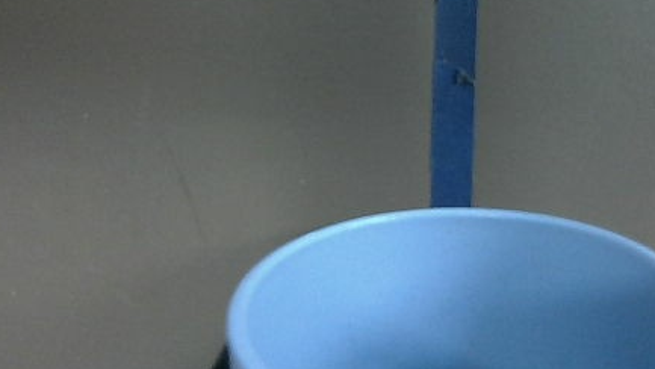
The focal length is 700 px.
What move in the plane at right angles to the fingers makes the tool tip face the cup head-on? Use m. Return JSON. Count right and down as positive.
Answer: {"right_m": 0.002, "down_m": -0.012}
